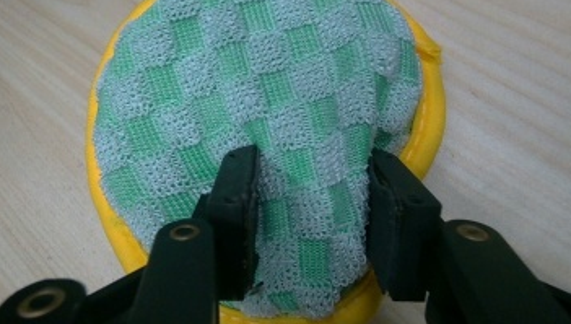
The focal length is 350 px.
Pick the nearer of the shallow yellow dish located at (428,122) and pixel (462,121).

shallow yellow dish located at (428,122)

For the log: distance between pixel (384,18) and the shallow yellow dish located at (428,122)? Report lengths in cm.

3.2

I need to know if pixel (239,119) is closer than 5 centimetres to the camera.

no

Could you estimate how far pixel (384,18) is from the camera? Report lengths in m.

0.093

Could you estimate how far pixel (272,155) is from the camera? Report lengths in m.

0.085

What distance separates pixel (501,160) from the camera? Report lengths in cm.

11.8

